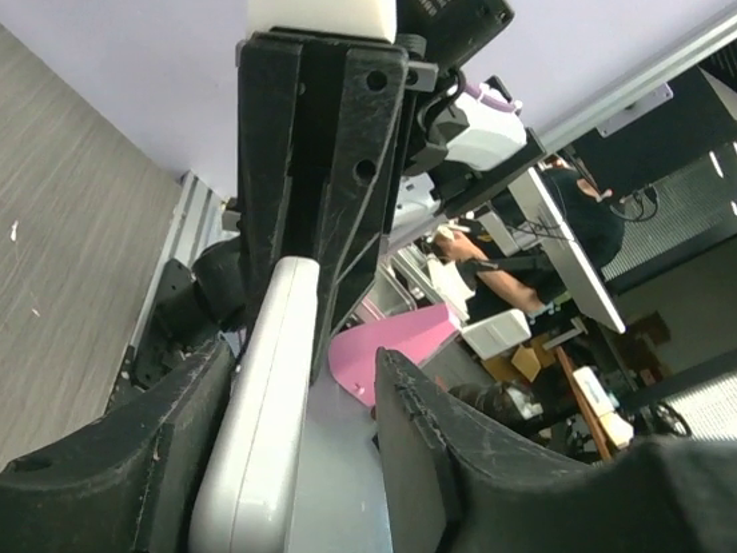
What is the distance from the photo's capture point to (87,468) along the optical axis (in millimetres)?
64

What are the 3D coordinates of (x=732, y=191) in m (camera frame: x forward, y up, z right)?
(4.407, 0.612, 2.604)

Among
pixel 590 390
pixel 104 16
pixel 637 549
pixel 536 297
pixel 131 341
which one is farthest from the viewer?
pixel 590 390

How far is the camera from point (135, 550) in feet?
0.214

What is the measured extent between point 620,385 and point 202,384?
3943 mm

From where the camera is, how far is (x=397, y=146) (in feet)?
0.817

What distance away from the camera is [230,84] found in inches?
30.47

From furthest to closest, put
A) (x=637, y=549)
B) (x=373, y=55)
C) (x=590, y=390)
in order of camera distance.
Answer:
1. (x=590, y=390)
2. (x=373, y=55)
3. (x=637, y=549)

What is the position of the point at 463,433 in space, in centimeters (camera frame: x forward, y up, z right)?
(8.5, -2.3, 1.4)

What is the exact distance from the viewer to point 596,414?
2.812 metres

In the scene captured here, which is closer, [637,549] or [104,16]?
[637,549]

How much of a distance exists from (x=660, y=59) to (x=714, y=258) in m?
3.961

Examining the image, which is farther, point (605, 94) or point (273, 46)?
point (605, 94)

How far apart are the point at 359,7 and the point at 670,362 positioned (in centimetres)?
419.6

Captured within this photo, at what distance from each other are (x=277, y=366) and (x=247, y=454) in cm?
2.9

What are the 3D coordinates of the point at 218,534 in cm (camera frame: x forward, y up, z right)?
(8.8, -4.1, -2.4)

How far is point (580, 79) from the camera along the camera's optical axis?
0.837 m

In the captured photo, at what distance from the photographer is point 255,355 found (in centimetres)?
13.0

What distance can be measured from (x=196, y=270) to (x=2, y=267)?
181 mm

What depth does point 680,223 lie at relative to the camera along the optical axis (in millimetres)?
4476

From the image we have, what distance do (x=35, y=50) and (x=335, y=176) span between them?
69.2 centimetres

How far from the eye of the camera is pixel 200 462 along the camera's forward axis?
103 millimetres

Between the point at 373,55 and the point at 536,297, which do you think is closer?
the point at 373,55
